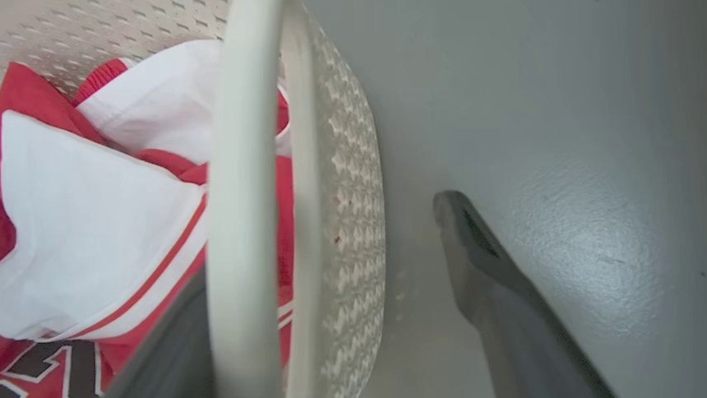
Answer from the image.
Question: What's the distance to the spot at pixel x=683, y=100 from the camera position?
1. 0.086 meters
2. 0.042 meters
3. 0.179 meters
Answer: 3. 0.179 meters

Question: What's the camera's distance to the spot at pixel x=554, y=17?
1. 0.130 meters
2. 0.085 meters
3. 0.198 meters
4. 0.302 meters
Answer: 3. 0.198 meters

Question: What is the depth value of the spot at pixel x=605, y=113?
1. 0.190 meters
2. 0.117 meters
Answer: 1. 0.190 meters

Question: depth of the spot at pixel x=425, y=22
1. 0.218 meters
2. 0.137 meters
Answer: 1. 0.218 meters

